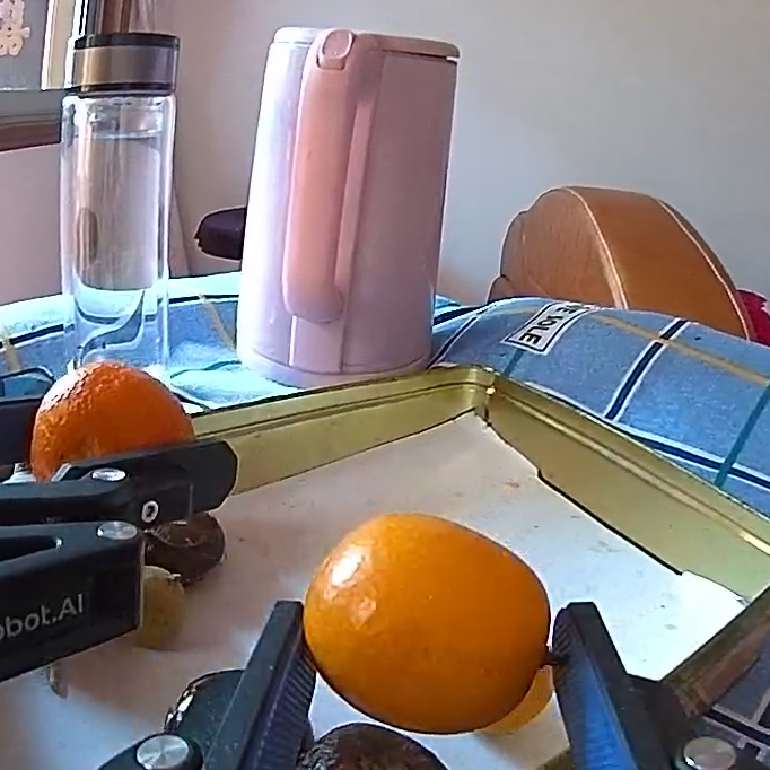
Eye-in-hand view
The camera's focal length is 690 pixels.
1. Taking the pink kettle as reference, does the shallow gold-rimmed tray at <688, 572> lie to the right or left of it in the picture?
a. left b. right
b
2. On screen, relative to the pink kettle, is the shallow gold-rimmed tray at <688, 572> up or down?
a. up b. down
b
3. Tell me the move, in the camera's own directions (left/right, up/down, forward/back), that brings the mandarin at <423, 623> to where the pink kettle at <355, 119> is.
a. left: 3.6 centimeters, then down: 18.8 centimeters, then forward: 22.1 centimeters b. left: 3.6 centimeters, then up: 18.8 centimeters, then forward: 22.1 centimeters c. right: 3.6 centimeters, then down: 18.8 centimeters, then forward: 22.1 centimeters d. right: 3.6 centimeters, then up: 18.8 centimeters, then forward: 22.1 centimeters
b
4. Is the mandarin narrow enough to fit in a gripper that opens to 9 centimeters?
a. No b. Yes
b
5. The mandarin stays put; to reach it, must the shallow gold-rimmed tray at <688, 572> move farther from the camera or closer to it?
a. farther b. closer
b
